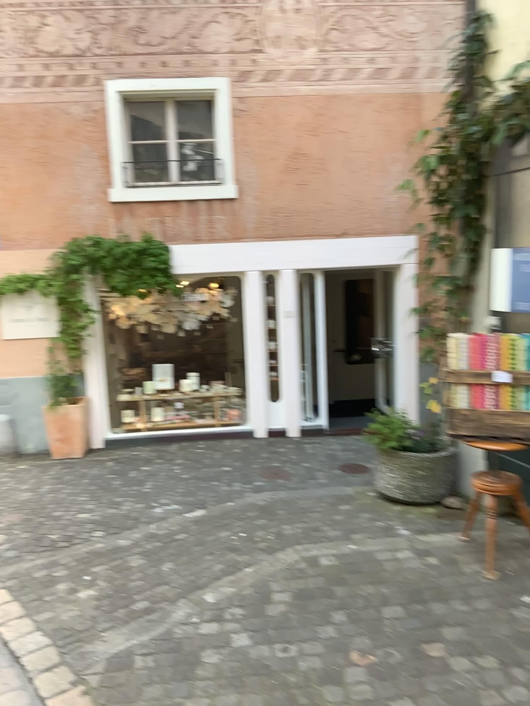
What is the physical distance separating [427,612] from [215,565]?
50.0 inches

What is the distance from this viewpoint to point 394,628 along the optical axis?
103 inches

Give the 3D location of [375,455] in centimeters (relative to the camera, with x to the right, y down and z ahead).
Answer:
(87, 83, 472)

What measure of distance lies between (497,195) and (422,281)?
0.99 metres

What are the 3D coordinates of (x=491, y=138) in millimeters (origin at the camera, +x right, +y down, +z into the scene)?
(1570, -1486, 4117)

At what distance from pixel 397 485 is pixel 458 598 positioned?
5.80 feet

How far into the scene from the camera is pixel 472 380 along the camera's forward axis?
10.0 feet

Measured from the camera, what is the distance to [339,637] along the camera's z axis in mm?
2582

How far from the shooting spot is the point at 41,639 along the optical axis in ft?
9.08

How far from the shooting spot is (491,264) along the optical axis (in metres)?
4.22

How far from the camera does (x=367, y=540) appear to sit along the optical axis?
3652mm

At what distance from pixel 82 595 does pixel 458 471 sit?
275 centimetres

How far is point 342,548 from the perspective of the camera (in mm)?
3475

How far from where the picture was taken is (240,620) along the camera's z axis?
108 inches

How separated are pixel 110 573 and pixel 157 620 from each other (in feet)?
2.46

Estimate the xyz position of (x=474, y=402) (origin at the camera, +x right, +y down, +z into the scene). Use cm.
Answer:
(107, 27, 304)

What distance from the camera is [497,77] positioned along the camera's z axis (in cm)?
410
